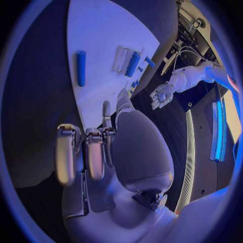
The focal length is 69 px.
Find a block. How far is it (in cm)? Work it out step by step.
Pixel: (133, 63)
Edges: (127, 75), (138, 52)
Size in pixels = √((138 - 127)² + (75 - 52)²) = 25 px
True size ≈ 6.5 cm
Depth = focal length · true size / size in pixels = 69 · 6.5 / 25 = 17.9 cm
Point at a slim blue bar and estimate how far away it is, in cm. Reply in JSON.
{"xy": [81, 67], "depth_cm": 8.6}
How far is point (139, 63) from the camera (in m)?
0.239
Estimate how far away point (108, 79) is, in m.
0.182
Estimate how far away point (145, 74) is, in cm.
40.9
